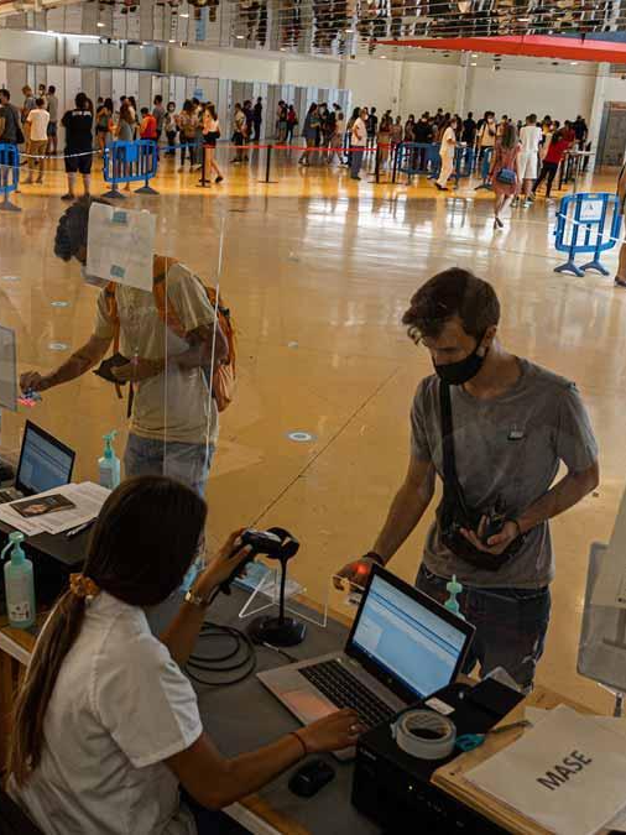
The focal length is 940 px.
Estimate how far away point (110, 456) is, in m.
3.012
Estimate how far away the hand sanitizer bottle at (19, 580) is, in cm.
238.3
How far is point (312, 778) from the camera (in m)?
1.840
